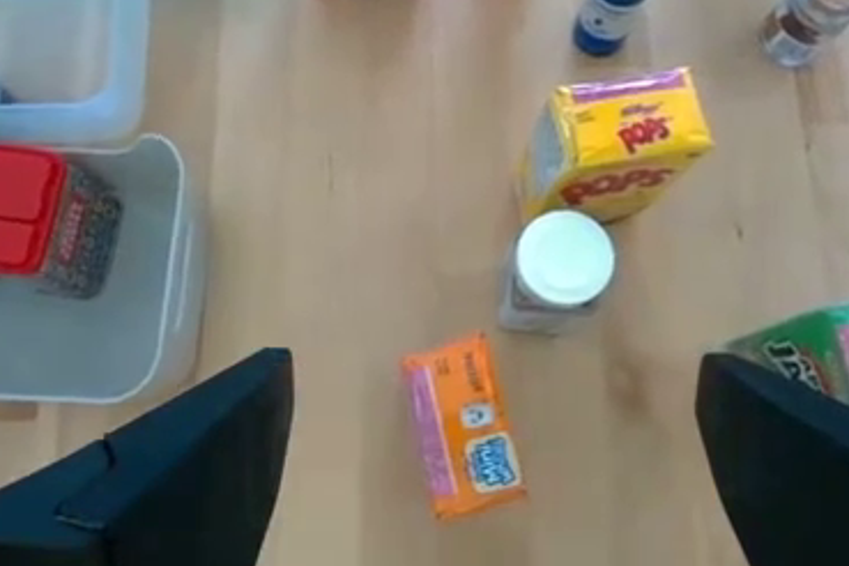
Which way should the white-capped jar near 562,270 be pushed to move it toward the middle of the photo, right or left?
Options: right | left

left

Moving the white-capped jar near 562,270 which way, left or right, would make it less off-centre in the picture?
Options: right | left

left

